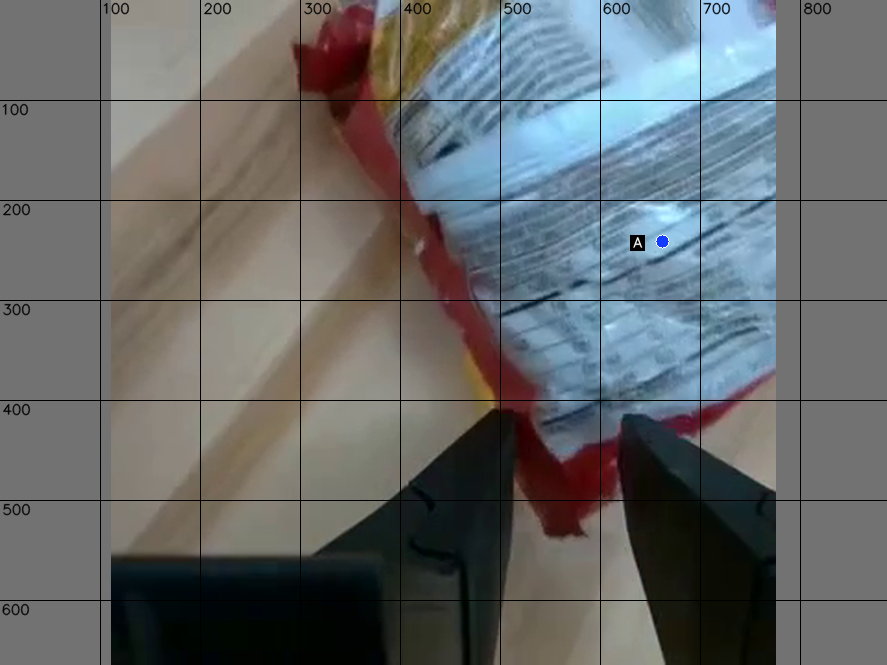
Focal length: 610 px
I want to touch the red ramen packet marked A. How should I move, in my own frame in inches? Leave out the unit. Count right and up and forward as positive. 0.6, 1.3, 0.3
